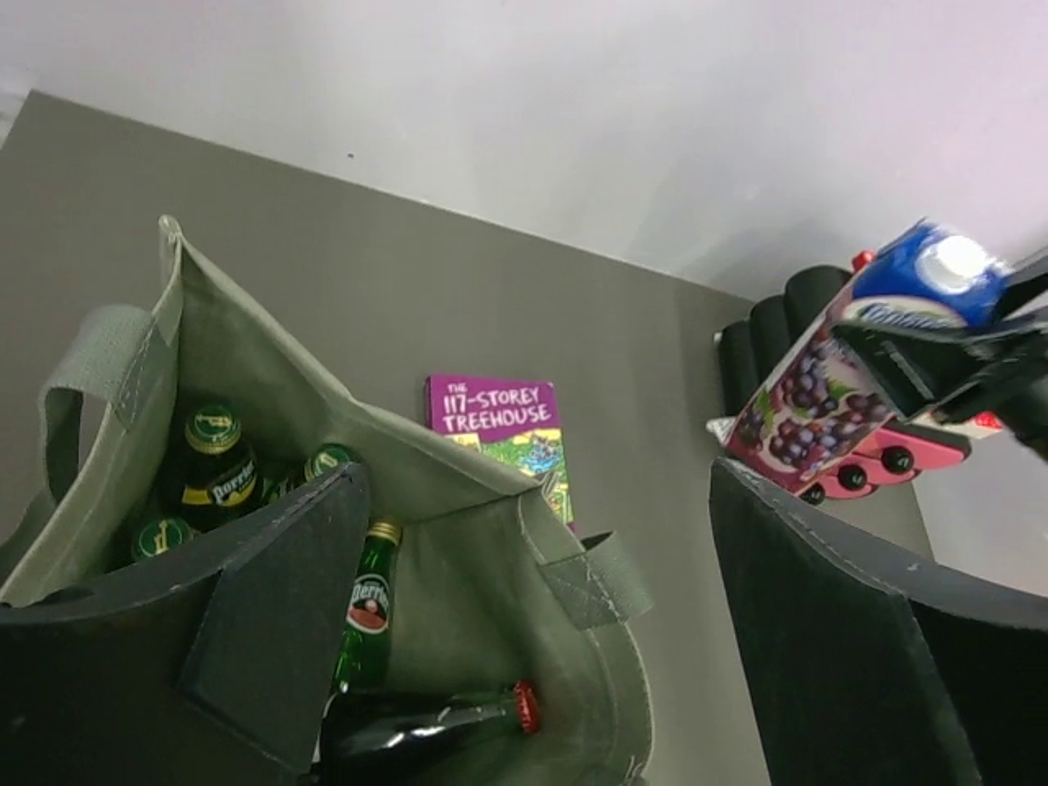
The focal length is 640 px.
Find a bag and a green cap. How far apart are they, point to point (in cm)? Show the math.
Bag: at (503, 598), depth ≈ 36.5 cm
Green cap: at (213, 426), depth ≈ 35.5 cm
Gap in the image plane ≈ 18.9 cm
Depth gap = 36.5 − 35.5 = 1.0 cm
Total distance = √(gap in the image plane² + depth gap²) = √(18.9² + 1.0²) = 18.9 cm
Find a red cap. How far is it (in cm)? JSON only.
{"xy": [521, 688], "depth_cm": 35.3}
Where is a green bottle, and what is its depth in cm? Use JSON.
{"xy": [362, 664], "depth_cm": 45.1}
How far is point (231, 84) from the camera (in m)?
0.59
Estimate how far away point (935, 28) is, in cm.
55.6
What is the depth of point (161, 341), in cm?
25.9
